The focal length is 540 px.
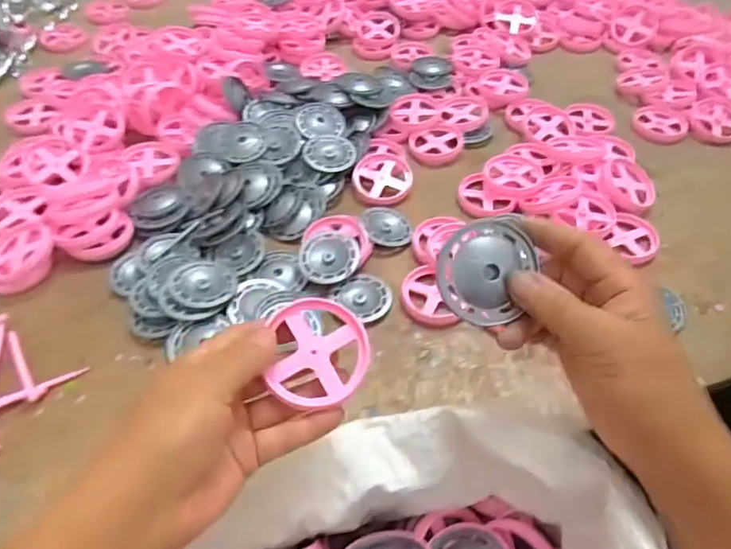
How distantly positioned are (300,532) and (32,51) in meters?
0.83

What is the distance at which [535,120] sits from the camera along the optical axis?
2.227ft

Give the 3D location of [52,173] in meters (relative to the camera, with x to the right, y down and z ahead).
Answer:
(-0.342, -0.110, 0.598)

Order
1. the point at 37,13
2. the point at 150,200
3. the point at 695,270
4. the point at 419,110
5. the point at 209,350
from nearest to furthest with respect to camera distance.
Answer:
1. the point at 209,350
2. the point at 695,270
3. the point at 150,200
4. the point at 419,110
5. the point at 37,13

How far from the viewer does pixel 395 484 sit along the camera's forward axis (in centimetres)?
35.2

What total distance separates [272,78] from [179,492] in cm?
63.3

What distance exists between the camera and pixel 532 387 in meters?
0.44

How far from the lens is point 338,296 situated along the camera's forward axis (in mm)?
507

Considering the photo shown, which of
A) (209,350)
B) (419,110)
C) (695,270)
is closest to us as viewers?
(209,350)

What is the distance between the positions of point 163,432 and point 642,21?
2.951 feet

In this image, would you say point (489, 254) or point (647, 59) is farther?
point (647, 59)

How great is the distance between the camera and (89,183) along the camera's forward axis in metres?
0.59

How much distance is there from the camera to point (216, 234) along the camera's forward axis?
1.768ft

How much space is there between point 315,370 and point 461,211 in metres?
0.34

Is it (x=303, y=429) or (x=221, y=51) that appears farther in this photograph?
(x=221, y=51)

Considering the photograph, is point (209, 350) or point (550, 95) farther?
point (550, 95)

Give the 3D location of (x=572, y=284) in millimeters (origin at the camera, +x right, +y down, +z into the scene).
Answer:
(116, 6, 302)

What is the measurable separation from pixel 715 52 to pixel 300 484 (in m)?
0.79

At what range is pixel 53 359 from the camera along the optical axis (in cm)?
46.8

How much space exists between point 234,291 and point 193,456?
263 mm

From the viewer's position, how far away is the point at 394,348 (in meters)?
0.47

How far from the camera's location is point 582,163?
0.62m

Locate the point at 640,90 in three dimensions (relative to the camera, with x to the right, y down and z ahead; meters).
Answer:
(0.378, -0.252, 0.737)
